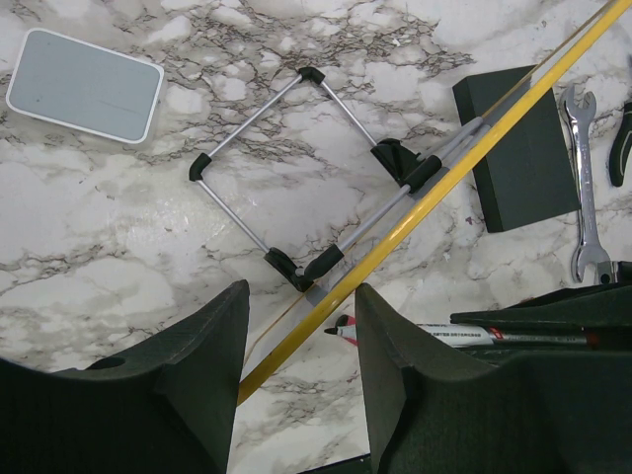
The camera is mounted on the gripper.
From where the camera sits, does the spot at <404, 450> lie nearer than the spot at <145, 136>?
yep
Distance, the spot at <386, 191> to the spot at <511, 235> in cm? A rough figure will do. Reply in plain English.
roughly 15 centimeters
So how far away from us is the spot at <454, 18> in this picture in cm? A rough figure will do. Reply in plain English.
The depth is 41 centimeters.
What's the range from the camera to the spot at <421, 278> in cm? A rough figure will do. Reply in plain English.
It's roughly 39 centimeters from the lens.
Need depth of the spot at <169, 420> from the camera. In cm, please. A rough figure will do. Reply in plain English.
Looks like 7 centimeters.
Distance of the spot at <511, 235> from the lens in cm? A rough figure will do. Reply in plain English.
Approximately 41 centimeters.
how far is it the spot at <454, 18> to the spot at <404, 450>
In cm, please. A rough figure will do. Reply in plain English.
The distance is about 45 centimeters.
